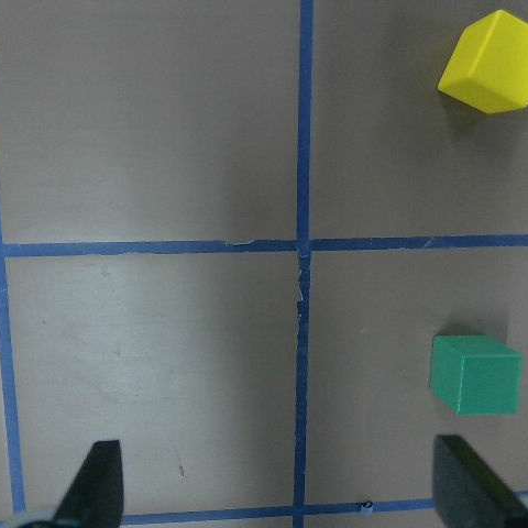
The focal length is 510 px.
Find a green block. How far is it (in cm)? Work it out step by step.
Pixel: (476, 373)
Edges: (476, 336), (476, 414)
Size in the image = 414 - 336 = 78 px
Real size ≈ 6.4 cm
Distance = focal length * real size / size in the image = 510 * 6.4 / 78 = 41.8 cm
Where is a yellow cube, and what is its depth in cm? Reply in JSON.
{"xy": [501, 57], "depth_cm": 34.8}
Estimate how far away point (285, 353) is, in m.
0.430
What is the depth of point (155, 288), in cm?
41.2
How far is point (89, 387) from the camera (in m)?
0.423
